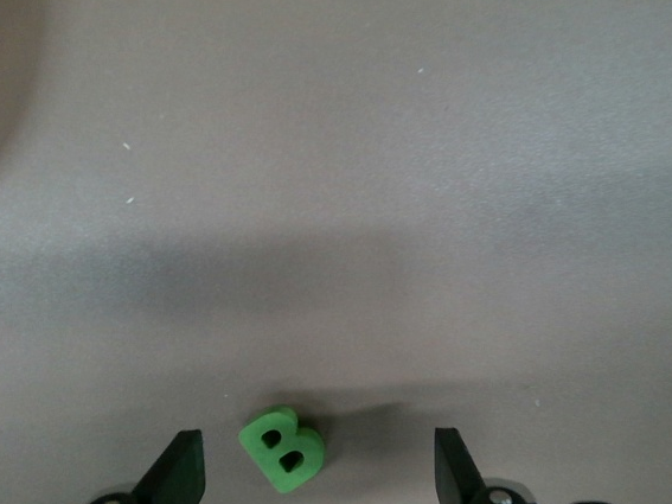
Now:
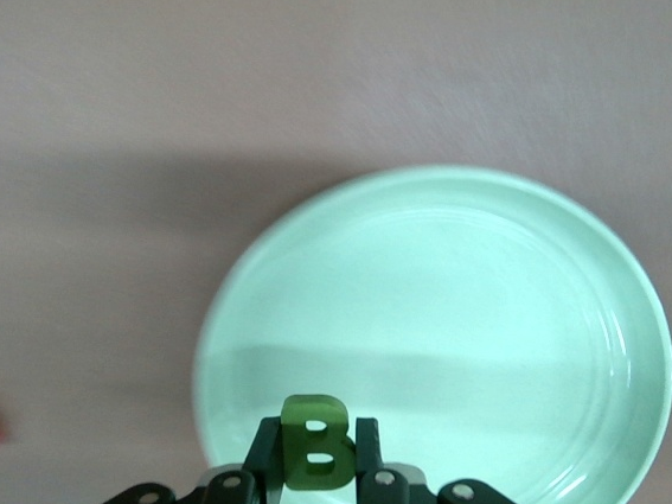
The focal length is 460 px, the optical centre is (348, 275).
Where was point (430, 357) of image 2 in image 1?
out of view
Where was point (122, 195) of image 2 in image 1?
[609, 337]
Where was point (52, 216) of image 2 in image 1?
[526, 375]
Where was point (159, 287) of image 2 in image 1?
[655, 434]
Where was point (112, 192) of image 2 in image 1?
[596, 336]
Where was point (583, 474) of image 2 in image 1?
out of view
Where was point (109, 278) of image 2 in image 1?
[594, 434]
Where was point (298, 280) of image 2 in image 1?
out of view
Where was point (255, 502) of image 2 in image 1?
on the gripper
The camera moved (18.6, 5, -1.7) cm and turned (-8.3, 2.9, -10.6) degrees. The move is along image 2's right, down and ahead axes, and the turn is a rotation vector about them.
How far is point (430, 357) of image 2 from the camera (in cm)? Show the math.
Match in image 1: out of view, so can't triangulate
Depth ≈ 21.0 cm
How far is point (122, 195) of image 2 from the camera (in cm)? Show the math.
Match in image 1: (609, 337)
Lens distortion: small
With the camera's turn undone = (609, 337) rotated by (8.3, -2.9, 10.6) degrees = (566, 312)
Parallax in x = 566 - 122 = 444 px
Pixels from centre = 566 - 348 = 218 px
Depth = (focal length · move right - pixels from centre · move ahead) / parallax = (460 · 18.6 - 218 · (-1.7)) / 444 = (8556 - (-370.6)) / 444 = 8926.6 / 444 = 20.1 cm
